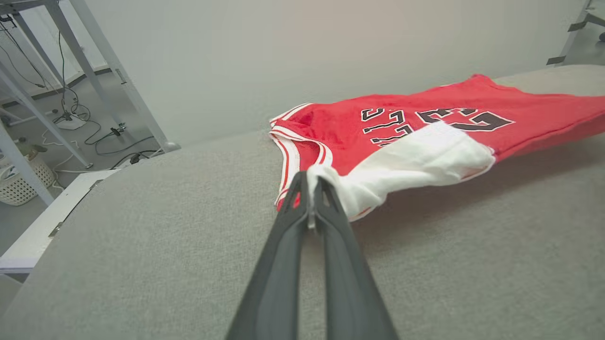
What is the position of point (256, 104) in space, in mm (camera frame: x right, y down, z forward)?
(-119, -154, 609)

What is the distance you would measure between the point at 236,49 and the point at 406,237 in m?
0.51

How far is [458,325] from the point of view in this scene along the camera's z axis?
15.8 centimetres

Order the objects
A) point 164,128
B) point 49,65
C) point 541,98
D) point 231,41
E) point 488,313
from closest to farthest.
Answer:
point 488,313 < point 541,98 < point 231,41 < point 164,128 < point 49,65

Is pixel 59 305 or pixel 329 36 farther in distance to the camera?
pixel 329 36

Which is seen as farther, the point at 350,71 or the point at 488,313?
the point at 350,71

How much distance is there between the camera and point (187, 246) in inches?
9.37

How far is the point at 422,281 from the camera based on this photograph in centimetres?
18.2

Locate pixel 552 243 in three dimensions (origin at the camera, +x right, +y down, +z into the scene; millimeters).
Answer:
(214, 70, 184)

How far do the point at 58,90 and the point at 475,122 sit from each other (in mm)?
3143

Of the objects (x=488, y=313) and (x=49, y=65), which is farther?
(x=49, y=65)

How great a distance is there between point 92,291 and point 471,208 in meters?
0.38

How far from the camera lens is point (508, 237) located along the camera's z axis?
0.637 ft

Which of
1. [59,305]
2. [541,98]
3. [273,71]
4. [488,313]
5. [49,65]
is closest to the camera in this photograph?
[488,313]

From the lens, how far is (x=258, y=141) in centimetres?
37.0

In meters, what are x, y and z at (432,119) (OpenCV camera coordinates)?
(0.181, -0.060, 0.317)

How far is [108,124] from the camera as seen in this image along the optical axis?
1451 mm

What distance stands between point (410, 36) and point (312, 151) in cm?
44.5

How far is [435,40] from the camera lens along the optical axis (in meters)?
0.56

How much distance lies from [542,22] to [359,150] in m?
0.72

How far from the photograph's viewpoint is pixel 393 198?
24.3cm

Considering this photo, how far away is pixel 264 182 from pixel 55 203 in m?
0.77

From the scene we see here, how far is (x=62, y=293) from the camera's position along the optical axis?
0.22 m
